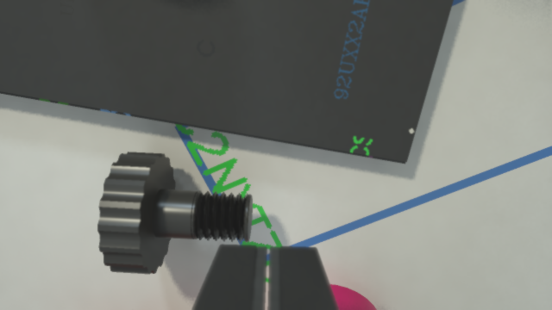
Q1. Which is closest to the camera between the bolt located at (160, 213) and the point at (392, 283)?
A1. The bolt located at (160, 213) is nearer the lens.

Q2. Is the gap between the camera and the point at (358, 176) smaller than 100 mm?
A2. No

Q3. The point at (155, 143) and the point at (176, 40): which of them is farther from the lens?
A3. It's the point at (155, 143).

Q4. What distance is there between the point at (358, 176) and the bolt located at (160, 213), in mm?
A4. roughly 68 mm

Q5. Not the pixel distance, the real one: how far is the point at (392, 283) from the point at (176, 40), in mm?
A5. Looks like 118 mm.

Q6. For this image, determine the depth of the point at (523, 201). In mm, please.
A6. It's about 150 mm away.

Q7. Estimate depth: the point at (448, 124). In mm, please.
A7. Roughly 142 mm from the viewpoint.

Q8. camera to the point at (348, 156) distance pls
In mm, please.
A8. Depth: 147 mm.

